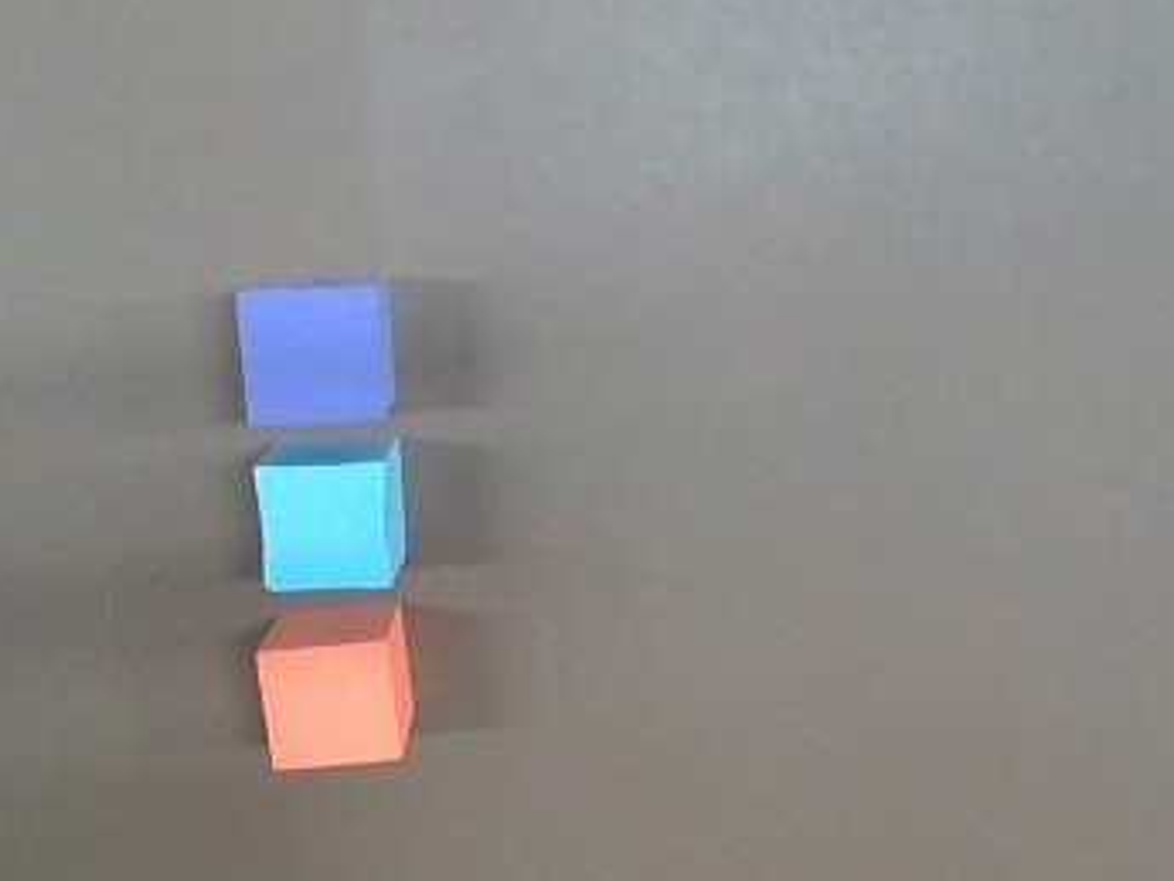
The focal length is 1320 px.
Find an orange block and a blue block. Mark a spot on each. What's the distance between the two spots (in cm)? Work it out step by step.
Orange block: at (338, 705), depth ≈ 62.9 cm
Blue block: at (331, 491), depth ≈ 60.0 cm
Difference in the image plane ≈ 10.2 cm
Depth difference = 62.9 - 60.0 = 2.9 cm
Total distance = sqrt(difference in the image plane^2 + depth difference^2) = sqrt(10.2^2 + 2.9^2) = 10.6 cm
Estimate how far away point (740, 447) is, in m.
0.663
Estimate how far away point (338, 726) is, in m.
0.631
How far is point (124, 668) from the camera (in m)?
0.684
